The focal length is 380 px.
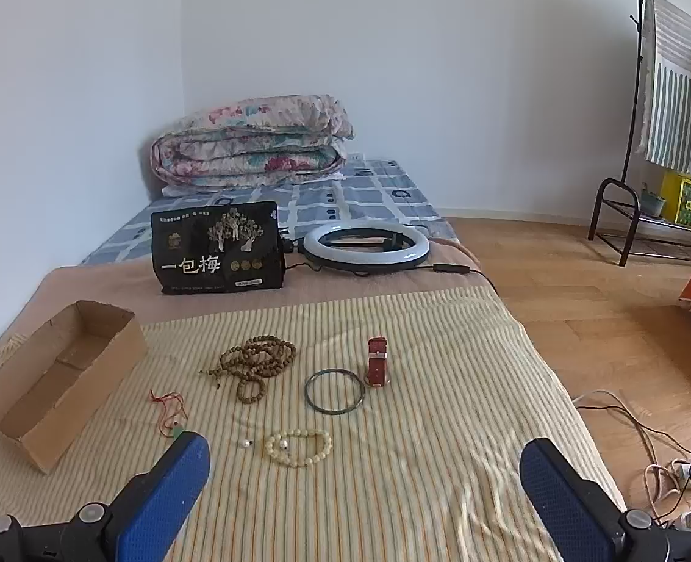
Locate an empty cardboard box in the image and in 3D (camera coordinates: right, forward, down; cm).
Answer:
(53, 378), at (-44.2, 42.3, 12.9)

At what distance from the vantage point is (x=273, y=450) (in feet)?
1.151

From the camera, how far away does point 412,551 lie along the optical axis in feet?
0.820

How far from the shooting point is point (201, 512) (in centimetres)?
28.3

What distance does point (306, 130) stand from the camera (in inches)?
48.11

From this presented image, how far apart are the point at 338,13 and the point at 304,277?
1.456 metres

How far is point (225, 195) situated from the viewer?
4.139 ft

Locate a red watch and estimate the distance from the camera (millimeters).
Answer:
(378, 363), 402 millimeters

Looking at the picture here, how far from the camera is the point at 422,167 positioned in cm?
180.5

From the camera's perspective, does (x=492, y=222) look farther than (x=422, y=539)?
Yes

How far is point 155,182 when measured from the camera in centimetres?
134.9

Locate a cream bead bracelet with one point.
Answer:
(300, 446)

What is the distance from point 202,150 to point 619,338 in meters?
1.594

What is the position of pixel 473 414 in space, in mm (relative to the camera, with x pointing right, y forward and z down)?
(144, 385, 147)

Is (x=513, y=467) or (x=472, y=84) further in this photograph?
(x=472, y=84)

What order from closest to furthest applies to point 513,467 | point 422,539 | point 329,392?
point 422,539
point 513,467
point 329,392

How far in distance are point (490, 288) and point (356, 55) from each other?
1412mm

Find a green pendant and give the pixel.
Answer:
(169, 409)

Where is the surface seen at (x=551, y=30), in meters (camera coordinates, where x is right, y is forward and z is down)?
(1.038, 1.422, -1.359)

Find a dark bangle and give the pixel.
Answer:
(335, 392)

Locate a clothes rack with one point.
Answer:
[688, 146]

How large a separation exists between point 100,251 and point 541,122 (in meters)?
2.026

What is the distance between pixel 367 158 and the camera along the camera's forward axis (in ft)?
5.818
